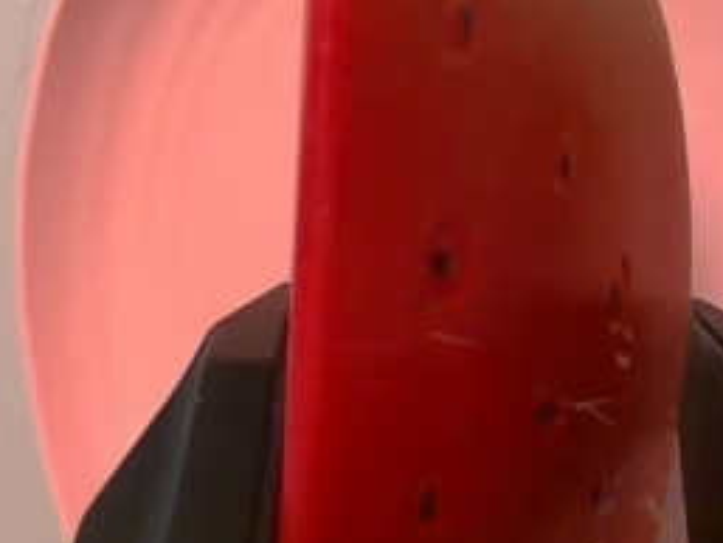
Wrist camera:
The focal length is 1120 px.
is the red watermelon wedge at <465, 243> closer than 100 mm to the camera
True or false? True.
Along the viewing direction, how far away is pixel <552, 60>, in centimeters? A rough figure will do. 8
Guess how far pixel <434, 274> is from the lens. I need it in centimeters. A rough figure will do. 7
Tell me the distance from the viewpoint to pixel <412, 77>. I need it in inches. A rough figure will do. 3
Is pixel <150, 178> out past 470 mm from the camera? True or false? False.
